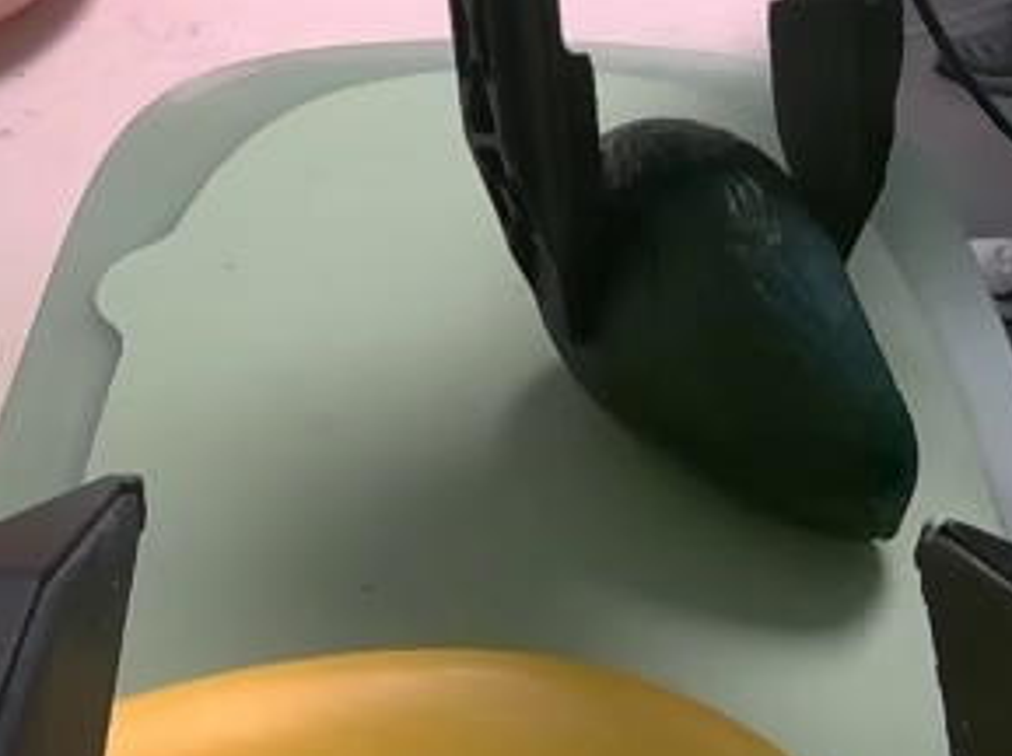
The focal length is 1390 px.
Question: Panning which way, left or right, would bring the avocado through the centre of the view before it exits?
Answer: right

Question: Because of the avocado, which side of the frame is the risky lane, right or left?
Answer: right

